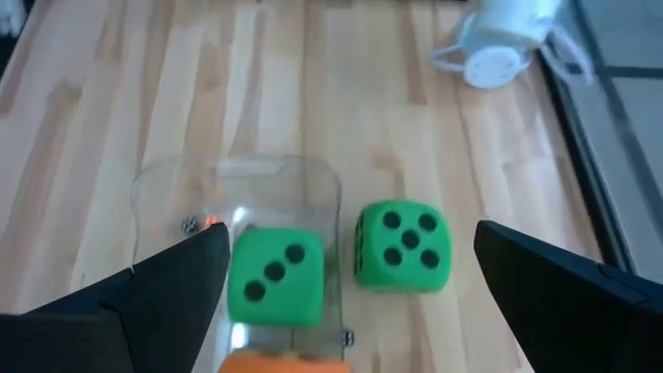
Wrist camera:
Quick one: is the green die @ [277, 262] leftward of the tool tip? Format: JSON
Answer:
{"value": true}
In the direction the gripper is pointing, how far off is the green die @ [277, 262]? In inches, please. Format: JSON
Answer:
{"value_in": 5.5}
